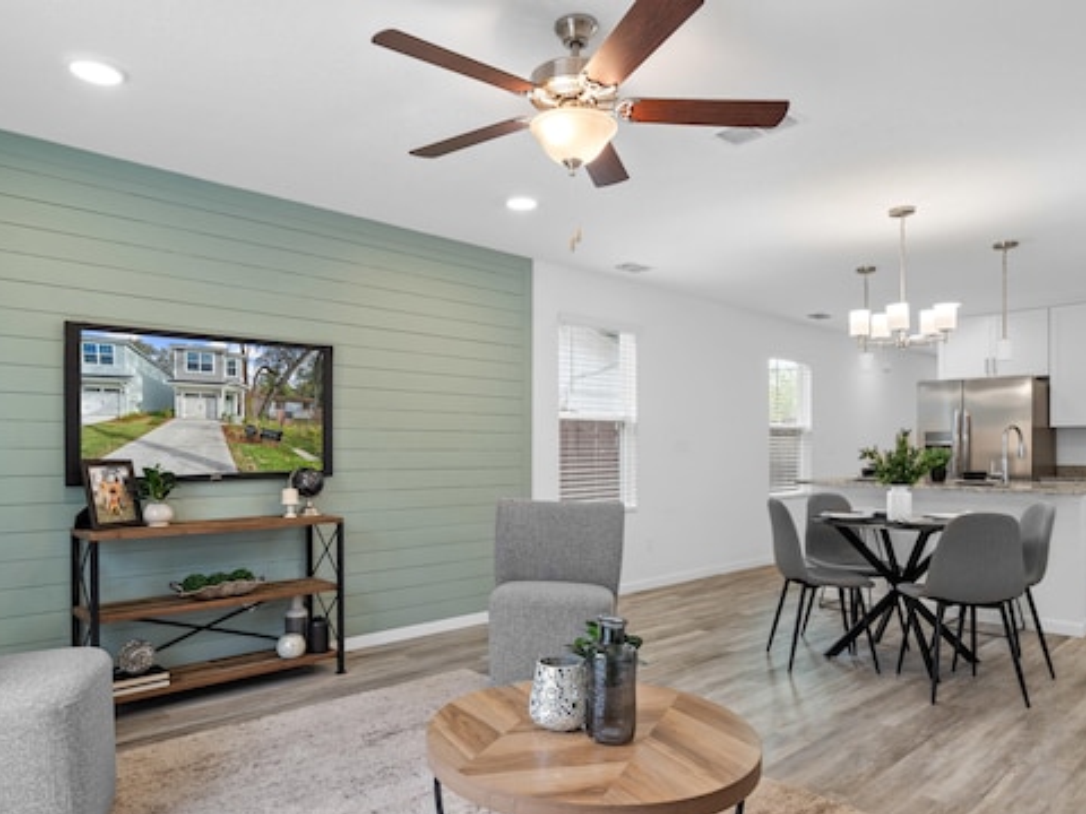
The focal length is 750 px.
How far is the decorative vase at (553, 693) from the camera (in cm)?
183.7
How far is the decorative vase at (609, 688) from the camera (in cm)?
177.0
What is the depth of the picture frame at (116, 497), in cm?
349.2
